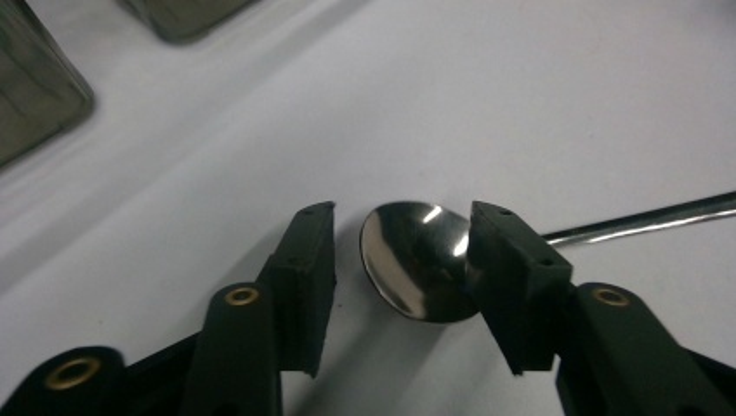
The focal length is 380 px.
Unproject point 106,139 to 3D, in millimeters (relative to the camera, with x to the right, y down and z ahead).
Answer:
(-83, -22, 118)

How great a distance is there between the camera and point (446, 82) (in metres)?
0.146

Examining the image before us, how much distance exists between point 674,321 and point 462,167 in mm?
84

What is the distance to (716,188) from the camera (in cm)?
14.4

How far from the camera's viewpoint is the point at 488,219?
0.084m

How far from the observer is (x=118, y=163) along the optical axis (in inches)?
4.56

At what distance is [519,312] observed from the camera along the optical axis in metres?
0.069

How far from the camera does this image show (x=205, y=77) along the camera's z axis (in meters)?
0.132

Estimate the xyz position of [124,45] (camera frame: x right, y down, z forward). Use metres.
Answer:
(-0.087, -0.058, 0.133)

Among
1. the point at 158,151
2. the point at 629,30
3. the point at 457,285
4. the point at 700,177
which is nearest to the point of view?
the point at 457,285

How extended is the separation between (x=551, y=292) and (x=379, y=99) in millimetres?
95

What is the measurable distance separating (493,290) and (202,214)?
8.5 centimetres

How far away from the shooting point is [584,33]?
16.9 cm

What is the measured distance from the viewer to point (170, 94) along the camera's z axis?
12.8cm

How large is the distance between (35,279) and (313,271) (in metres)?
0.084

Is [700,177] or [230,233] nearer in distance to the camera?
[230,233]

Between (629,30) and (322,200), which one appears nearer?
(322,200)

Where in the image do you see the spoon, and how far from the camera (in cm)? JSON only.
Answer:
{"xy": [417, 259], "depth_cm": 9.9}
